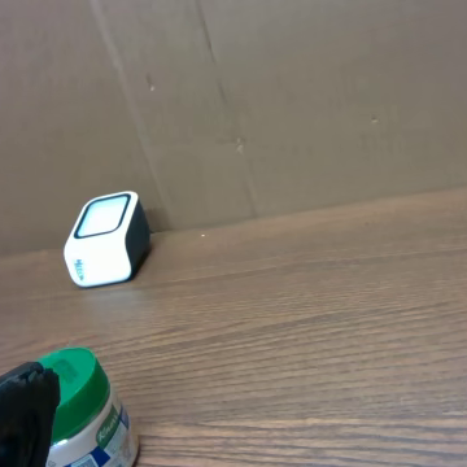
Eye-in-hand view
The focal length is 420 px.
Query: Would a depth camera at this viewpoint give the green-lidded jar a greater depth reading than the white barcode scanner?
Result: no
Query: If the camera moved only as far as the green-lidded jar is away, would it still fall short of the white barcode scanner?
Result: yes
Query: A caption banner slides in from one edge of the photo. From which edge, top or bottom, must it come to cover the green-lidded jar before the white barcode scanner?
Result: bottom
